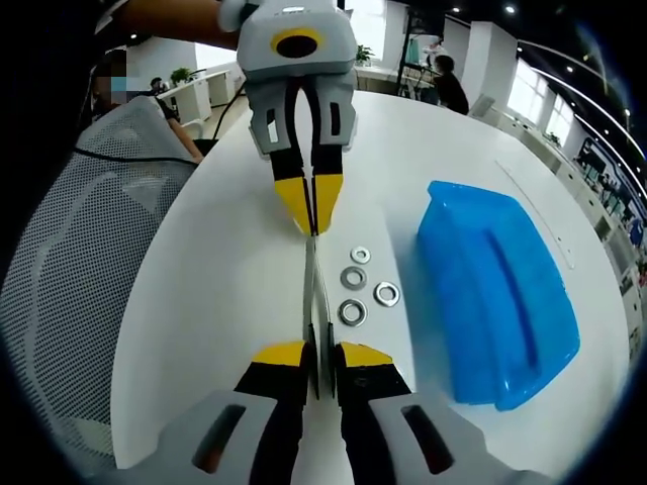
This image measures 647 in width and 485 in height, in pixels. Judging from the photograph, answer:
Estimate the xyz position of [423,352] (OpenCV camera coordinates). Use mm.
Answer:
(65, 70, 121)

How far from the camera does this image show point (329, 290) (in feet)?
0.485

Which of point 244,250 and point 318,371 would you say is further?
point 244,250

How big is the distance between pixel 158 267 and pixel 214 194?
0.336ft

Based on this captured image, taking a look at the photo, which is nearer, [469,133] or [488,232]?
[488,232]

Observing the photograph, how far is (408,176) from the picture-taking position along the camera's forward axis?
24.8 centimetres

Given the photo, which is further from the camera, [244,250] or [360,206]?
[360,206]

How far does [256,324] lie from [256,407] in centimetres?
8.4

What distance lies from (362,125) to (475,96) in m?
2.160

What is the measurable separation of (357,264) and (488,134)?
73.8cm

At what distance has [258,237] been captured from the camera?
17.5 centimetres

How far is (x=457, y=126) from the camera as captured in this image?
458 millimetres

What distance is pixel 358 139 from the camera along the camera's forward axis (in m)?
0.307

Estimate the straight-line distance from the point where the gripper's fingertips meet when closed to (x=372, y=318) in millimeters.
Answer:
32

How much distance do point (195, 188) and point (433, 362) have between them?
0.292m

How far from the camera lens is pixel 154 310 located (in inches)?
4.88

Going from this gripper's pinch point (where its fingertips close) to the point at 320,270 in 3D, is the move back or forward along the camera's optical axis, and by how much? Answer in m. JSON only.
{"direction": "forward", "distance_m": 0.032}

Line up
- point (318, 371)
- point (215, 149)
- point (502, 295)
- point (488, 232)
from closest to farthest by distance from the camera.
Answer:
point (318, 371) → point (502, 295) → point (488, 232) → point (215, 149)

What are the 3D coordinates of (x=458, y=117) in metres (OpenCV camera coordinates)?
(0.480, -0.468, 0.558)

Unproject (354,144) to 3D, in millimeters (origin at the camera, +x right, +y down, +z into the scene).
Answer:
(43, -153, 293)

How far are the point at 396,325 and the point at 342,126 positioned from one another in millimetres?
143

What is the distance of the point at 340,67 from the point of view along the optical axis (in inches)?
4.19

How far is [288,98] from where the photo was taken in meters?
0.127

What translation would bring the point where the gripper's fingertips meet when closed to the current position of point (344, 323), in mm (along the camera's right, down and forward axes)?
(8, -12, 7)

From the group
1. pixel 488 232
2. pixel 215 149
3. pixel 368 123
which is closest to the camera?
pixel 488 232

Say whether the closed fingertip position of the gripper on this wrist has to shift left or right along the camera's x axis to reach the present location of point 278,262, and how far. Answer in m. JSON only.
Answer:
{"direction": "left", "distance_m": 0.040}

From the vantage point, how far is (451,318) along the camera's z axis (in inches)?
4.81
